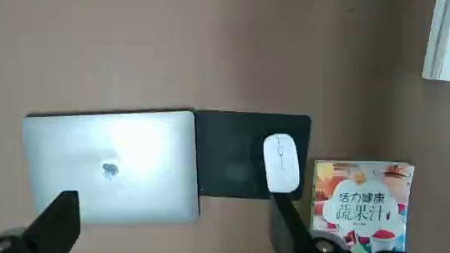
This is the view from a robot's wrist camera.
Q1. From where this photo was taken, how far away is the book?
A1. Approx. 0.589 metres

Q2. Give me the depth of the laptop.
A2. Approx. 0.579 metres

Q3. Tell me how wide the book is.
A3. Approx. 0.177 metres

